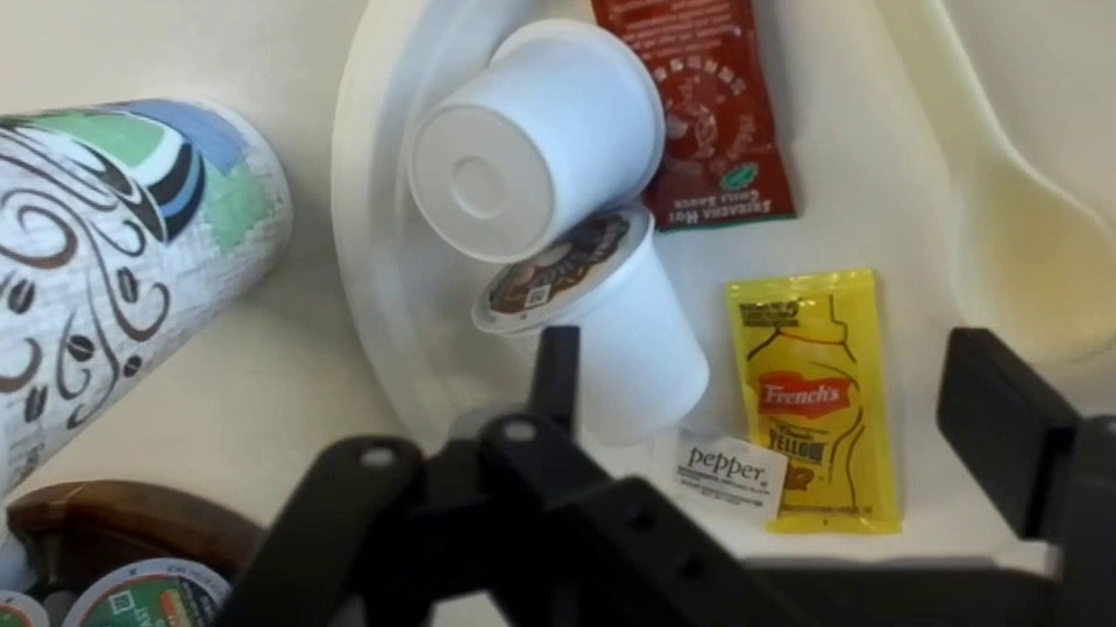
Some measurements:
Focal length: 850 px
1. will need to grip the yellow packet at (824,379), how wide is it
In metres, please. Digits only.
0.038
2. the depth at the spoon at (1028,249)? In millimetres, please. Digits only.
201
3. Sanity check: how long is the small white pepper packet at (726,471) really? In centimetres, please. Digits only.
3.2
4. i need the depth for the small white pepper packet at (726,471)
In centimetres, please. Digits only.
24.6
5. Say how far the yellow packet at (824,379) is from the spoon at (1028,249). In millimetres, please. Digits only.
59
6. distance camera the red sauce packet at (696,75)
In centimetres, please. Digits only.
20.1
